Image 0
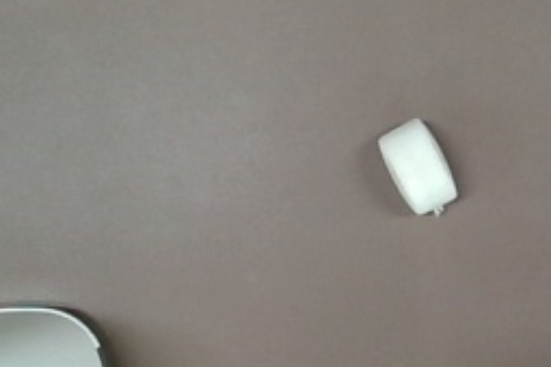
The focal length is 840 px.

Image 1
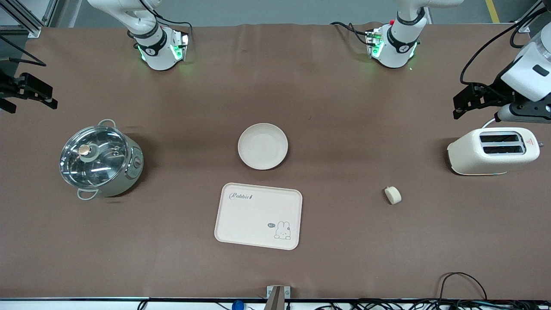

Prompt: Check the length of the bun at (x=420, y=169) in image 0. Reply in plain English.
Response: It measures roughly 6 centimetres.

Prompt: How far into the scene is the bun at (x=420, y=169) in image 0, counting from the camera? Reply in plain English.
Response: The bun at (x=420, y=169) in image 0 sits about 56 centimetres away.

